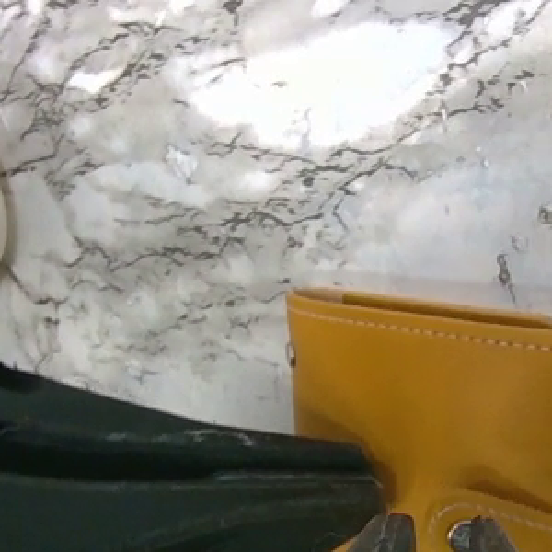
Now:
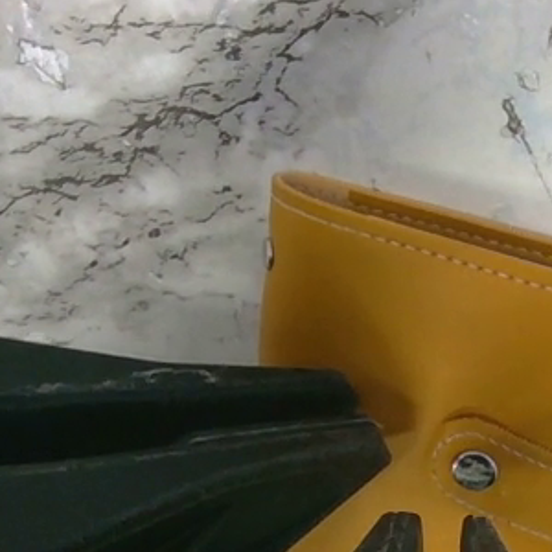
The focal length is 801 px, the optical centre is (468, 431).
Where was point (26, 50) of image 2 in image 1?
[170, 152]
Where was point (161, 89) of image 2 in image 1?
[254, 197]
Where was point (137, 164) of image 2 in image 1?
[227, 248]
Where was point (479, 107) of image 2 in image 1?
[479, 257]
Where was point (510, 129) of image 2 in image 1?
[501, 279]
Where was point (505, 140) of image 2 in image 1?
[496, 287]
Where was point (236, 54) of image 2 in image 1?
[310, 181]
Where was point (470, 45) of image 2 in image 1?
[478, 207]
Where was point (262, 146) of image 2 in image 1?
[317, 253]
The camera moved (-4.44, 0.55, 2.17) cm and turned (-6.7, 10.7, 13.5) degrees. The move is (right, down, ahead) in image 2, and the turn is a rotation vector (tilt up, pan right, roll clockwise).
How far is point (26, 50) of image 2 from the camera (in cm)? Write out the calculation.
Match in image 1: (170, 152)
Lens distortion: too large to triangulate
Depth by eye ≈ 16.4 cm
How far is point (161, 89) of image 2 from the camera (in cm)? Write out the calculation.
Match in image 1: (254, 197)
Lens distortion: small
Corrected for the turn = (254, 197) rotated by (6.7, -10.7, -13.5) degrees = (3, 152)
Disparity in x = 3 − 161 = -158 px
Pixels from centre = 3 − 468 = -465 px
Depth = (focal length × move right − pixels from centre × move ahead) ÷ disparity = (801 × (-4.44) − (-465) × 2.17) ÷ (-158) = (-3556.44 − (-1009.05)) ÷ (-158) = -2547.39 ÷ (-158) = 16.1 cm
